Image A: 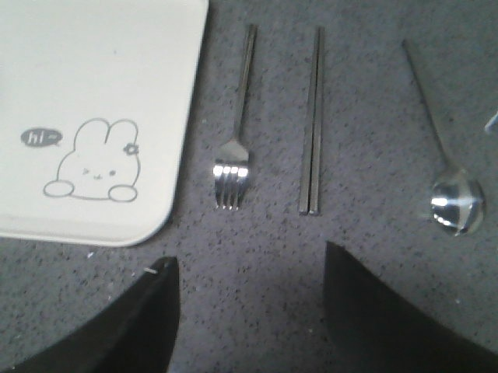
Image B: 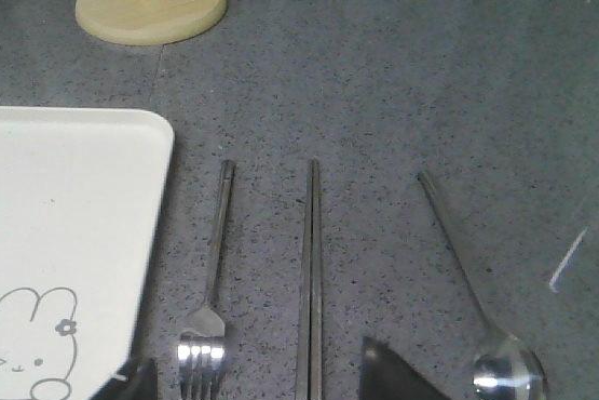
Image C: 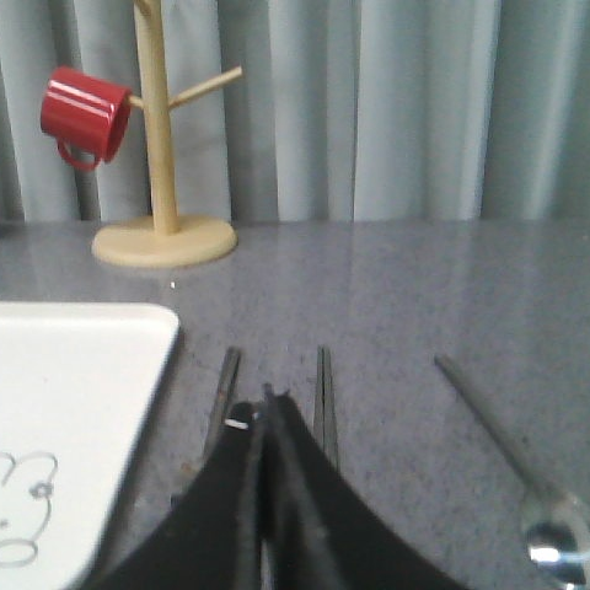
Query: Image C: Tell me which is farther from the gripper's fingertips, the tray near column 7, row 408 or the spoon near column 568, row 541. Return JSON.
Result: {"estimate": "tray"}
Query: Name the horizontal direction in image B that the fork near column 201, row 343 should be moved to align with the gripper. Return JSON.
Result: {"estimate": "right"}
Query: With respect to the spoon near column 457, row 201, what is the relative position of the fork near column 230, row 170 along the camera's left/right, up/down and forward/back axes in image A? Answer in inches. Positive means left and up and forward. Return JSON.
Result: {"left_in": 6.2, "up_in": 0.9, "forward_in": 0.5}
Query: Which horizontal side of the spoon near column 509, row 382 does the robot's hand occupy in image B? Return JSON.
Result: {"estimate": "left"}
